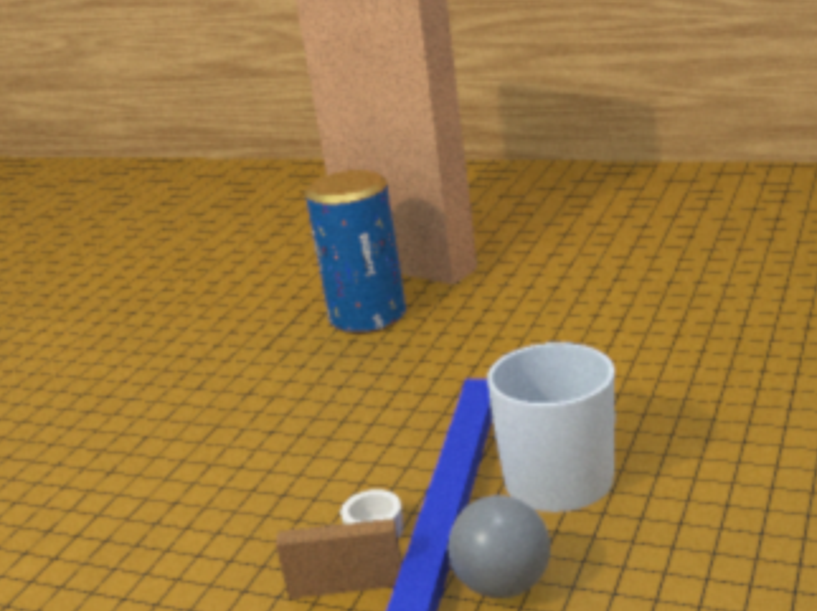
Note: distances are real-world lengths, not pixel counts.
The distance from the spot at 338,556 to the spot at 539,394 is 17.9 centimetres.
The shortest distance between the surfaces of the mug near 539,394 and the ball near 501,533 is 4.3 centimetres.
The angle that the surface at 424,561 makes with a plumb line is 89 deg.
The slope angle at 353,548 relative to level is 88 deg.
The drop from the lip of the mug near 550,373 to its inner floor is 7.4 centimetres.
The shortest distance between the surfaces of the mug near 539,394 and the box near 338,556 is 8.9 centimetres.
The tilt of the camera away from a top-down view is 65 deg.
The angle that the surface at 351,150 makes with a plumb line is 0 deg.
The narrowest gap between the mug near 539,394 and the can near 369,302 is 21.3 centimetres.
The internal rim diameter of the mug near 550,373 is 7.1 centimetres.
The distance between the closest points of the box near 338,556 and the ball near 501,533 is 3.0 centimetres.
